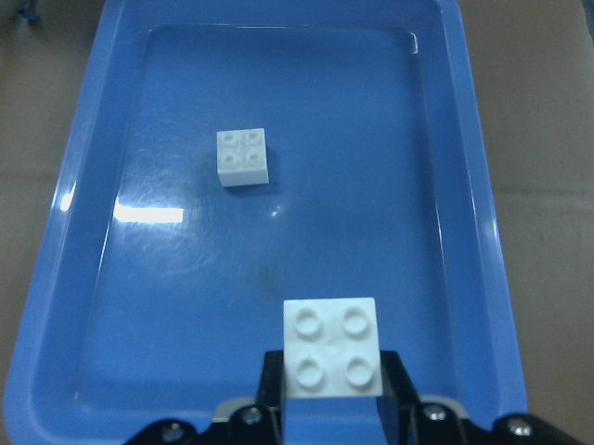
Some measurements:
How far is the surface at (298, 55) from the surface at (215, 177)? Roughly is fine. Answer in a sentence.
A string stretched from the surface at (298, 55) to the surface at (215, 177) would measure 123mm.
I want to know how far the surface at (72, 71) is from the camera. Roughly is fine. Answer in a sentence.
Seen from the camera, the surface at (72, 71) lies at a depth of 337mm.
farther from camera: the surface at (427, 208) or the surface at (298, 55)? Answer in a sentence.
Of the pair the surface at (427, 208) and the surface at (298, 55), the one farther out is the surface at (298, 55).
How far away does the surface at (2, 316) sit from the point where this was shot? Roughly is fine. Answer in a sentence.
From the viewpoint of this photo, the surface at (2, 316) is 263mm away.
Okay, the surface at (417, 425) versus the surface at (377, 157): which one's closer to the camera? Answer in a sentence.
Between the surface at (417, 425) and the surface at (377, 157), the one closer to the camera is the surface at (417, 425).
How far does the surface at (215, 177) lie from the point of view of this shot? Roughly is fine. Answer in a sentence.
The distance from the camera to the surface at (215, 177) is 299mm.
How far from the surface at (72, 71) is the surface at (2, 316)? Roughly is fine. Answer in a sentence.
The estimated distance from the surface at (72, 71) to the surface at (2, 316) is 191mm.
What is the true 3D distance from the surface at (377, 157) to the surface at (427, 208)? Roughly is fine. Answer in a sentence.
From the surface at (377, 157) to the surface at (427, 208) it is 50mm.
